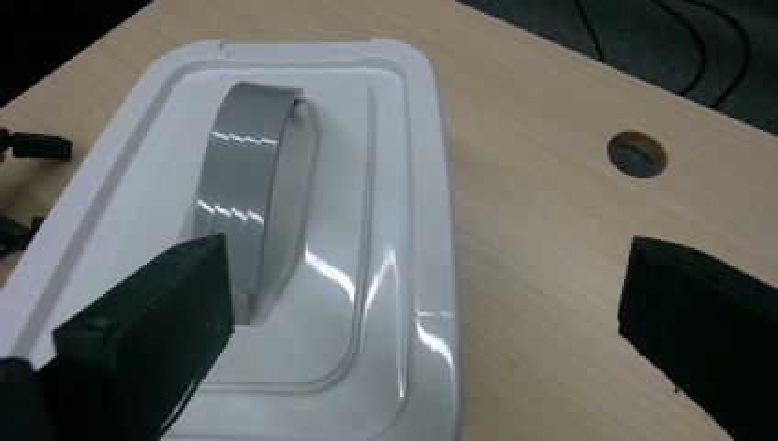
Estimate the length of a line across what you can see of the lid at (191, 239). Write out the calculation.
Real size ≈ 17.6 cm
Edges: (33, 239), (454, 239)
Apparent size = 454 − 33 = 421 px
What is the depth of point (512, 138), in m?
0.362
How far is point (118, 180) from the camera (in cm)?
18.8
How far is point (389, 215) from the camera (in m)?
0.170
